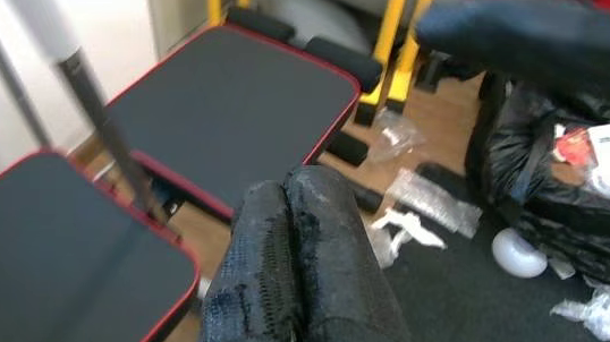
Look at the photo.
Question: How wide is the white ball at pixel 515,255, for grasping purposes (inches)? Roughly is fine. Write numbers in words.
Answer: three inches

